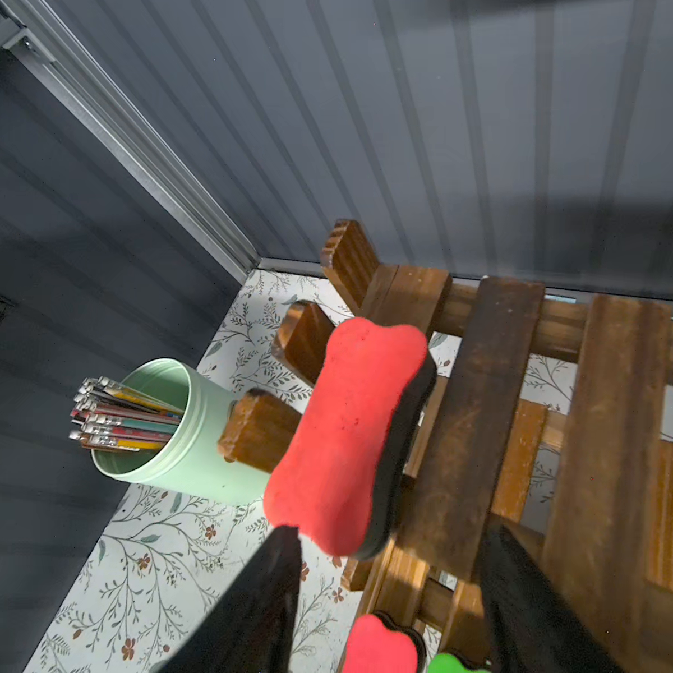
Operator: What side-to-side motion aligns the claw with the red eraser near (382, 646) in millimetres? Just the number. Use signs: + is right.
Robot: -6
Operator: Along the direction of approach, how far does the red eraser near (382, 646) lie ahead of the tips in millimetres? Just the number.
Robot: 43
